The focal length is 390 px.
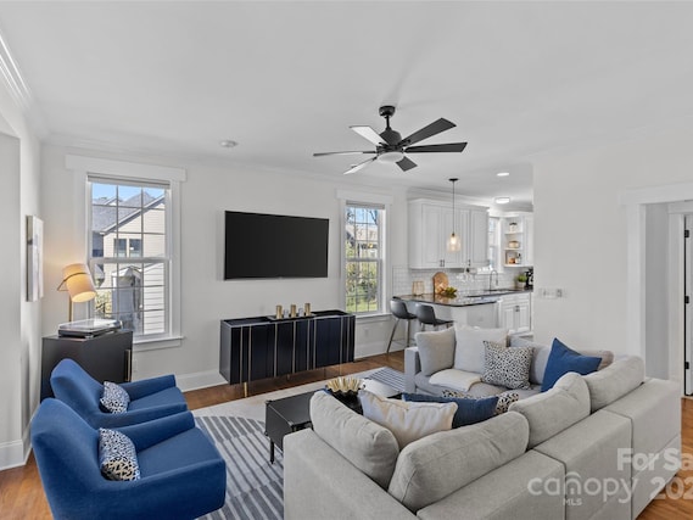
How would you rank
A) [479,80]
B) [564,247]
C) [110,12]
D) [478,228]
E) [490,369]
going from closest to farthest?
[110,12], [479,80], [490,369], [564,247], [478,228]

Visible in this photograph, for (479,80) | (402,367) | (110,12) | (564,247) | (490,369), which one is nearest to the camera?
(110,12)

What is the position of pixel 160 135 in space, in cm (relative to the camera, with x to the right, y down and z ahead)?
(-174, -116, 367)

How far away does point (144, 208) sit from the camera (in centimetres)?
420

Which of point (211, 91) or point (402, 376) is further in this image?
point (402, 376)

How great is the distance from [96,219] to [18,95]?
1.53m

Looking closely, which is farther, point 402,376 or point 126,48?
point 402,376

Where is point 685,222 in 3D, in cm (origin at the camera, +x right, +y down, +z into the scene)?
(353, -39, 398)

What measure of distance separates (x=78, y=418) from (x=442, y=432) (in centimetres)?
173

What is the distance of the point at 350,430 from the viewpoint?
5.28ft

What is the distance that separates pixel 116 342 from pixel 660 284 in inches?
209

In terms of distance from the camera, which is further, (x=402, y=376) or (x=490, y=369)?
(x=402, y=376)

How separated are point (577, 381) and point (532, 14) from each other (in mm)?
1887

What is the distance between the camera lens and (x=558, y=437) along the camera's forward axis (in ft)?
5.79

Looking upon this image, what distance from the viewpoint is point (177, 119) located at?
129 inches

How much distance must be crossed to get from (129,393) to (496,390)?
9.12 feet

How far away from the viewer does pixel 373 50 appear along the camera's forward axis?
2.18 meters

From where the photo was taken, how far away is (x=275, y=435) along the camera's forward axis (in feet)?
8.78

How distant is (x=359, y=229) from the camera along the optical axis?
226 inches

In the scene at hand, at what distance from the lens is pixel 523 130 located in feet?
11.5

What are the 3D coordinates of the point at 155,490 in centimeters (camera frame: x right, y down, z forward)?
(-82, 99, 168)

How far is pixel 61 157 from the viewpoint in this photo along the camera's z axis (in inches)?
147

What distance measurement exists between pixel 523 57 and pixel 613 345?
3010 mm
